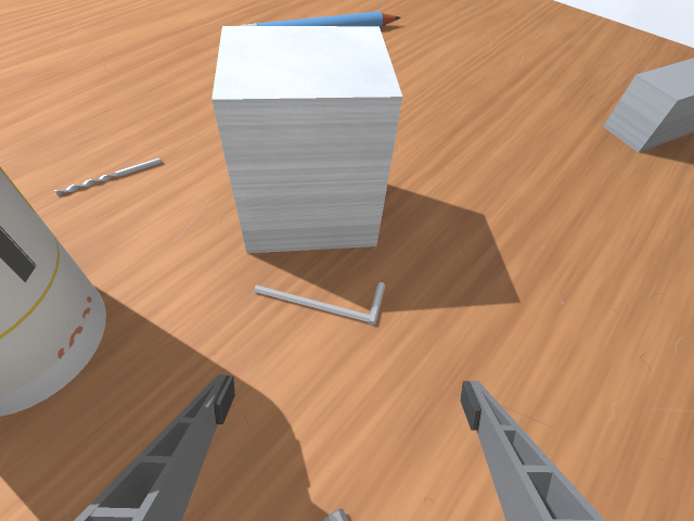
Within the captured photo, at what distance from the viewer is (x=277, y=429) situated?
0.161 metres

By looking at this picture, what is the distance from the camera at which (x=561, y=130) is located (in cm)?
28.9

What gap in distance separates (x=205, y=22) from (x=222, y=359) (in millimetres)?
313

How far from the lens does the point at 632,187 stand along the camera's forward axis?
25.8 centimetres

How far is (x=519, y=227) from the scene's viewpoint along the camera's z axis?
0.232 metres

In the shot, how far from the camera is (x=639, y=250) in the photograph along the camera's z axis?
0.744 ft

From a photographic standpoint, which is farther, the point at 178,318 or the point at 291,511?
the point at 178,318

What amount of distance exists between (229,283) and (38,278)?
3.02 inches

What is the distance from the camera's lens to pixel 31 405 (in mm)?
161

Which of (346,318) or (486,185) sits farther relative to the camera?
(486,185)

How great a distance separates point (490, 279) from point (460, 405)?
68mm

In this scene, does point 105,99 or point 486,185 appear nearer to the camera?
point 486,185

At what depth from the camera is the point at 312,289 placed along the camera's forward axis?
201 millimetres

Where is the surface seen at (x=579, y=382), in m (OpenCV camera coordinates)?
(0.100, 0.052, 0.179)

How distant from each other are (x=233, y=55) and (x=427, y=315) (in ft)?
0.450

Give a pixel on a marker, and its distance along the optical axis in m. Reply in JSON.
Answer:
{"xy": [337, 21], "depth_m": 0.347}

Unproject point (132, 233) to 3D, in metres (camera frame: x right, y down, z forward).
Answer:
(-0.111, -0.014, 0.215)

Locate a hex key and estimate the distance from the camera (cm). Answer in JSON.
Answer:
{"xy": [330, 307], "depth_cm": 19.1}

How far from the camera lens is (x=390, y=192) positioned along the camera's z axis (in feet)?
0.799

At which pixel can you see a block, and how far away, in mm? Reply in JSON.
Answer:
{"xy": [307, 132], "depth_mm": 158}
